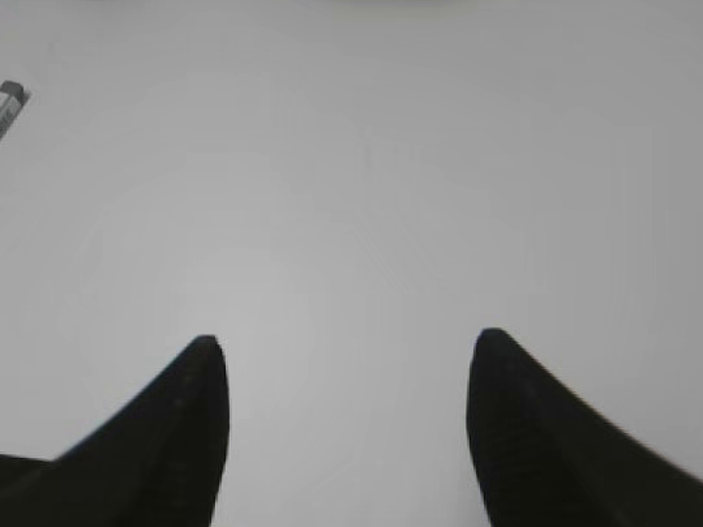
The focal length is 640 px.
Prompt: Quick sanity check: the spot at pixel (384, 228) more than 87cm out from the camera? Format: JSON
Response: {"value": false}

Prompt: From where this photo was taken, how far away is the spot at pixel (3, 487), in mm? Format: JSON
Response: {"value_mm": 340}

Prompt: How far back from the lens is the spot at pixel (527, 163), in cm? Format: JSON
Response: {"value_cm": 40.3}

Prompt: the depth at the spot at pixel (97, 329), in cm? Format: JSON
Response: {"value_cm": 37.2}

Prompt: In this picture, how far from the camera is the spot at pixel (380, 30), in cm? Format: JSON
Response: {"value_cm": 45.5}

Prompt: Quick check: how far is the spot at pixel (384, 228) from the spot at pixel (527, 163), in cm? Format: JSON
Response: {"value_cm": 10.1}

